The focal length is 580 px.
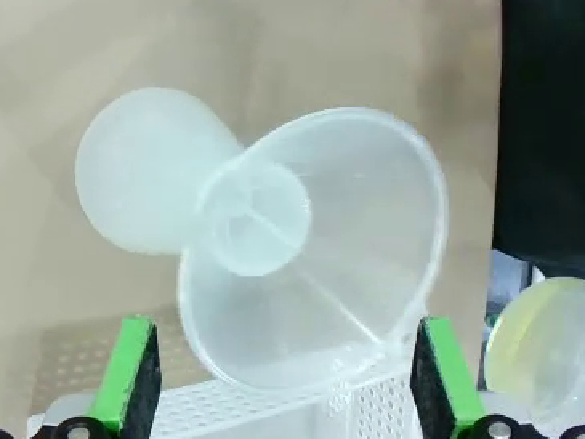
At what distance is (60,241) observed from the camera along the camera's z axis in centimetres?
34.7

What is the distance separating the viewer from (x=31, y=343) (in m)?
0.348

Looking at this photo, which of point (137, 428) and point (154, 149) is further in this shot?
point (154, 149)

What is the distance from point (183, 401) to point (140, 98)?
207 mm

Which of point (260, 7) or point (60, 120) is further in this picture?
point (260, 7)

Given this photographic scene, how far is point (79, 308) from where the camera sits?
0.361m

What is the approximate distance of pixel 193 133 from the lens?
0.374 m

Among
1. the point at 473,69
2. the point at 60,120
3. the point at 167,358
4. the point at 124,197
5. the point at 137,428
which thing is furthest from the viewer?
the point at 473,69

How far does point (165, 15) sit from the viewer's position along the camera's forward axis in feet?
1.147

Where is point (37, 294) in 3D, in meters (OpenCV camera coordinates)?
(-0.163, 0.049, 0.345)

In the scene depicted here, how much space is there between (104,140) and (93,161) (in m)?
0.015

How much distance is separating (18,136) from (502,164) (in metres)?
0.411

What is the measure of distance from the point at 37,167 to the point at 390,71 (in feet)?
0.884

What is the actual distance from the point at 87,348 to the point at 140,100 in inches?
6.65

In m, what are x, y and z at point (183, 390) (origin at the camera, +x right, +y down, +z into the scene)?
(-0.078, 0.124, 0.403)

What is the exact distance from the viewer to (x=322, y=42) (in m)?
0.406

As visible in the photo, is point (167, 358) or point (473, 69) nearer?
point (167, 358)

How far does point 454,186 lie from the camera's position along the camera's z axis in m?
0.492

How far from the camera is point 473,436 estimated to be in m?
0.098

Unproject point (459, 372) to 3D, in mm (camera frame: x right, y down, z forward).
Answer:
(36, 33, 120)

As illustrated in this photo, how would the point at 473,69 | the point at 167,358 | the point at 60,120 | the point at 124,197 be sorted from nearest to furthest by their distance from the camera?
the point at 60,120, the point at 124,197, the point at 167,358, the point at 473,69

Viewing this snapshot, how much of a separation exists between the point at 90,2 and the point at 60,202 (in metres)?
0.127

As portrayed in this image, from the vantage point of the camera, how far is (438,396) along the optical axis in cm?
12.0
